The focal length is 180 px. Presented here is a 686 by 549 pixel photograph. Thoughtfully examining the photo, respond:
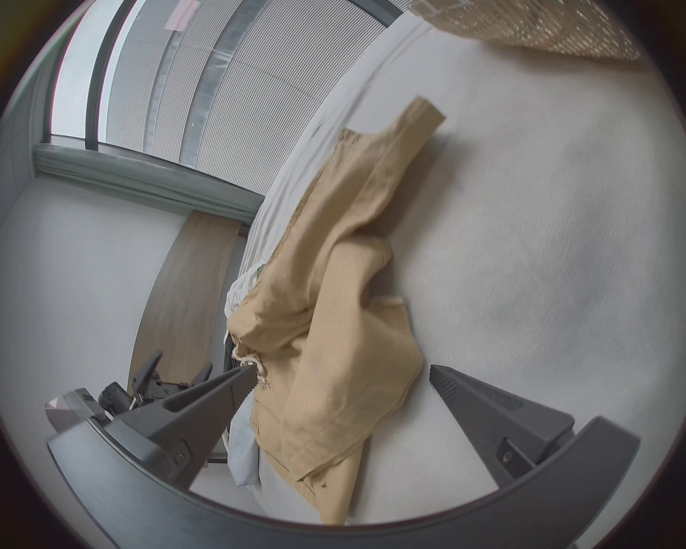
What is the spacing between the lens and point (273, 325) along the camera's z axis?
196mm

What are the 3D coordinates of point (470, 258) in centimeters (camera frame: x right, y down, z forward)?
(6.6, -0.9, 8.3)

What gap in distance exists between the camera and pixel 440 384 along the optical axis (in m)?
0.075

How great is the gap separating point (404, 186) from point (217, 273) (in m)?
1.168

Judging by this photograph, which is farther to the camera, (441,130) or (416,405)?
(441,130)

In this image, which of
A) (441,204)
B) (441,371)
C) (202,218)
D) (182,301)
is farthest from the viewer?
(202,218)

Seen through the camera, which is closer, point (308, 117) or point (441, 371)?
point (441, 371)

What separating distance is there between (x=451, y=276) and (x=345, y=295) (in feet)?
0.195

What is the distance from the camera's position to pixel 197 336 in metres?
0.755

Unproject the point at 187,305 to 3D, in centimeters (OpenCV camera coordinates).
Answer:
(-82.1, 15.8, 79.8)

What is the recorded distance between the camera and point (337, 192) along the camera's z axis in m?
0.115

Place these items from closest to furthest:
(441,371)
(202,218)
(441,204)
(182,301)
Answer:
1. (441,371)
2. (441,204)
3. (182,301)
4. (202,218)

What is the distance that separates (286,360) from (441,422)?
20.5 cm

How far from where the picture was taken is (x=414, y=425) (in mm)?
81

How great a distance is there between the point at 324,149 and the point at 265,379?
1.440 feet

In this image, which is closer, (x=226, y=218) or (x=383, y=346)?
(x=383, y=346)

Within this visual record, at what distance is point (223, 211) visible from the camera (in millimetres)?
1135

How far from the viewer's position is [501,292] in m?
0.067

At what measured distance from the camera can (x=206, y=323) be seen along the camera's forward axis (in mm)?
812

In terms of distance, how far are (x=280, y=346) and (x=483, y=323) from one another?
214 millimetres

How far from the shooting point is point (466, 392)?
0.184ft

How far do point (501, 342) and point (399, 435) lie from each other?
7.8 cm

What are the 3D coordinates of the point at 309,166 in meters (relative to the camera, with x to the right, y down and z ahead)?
(-0.072, -0.242, 0.374)
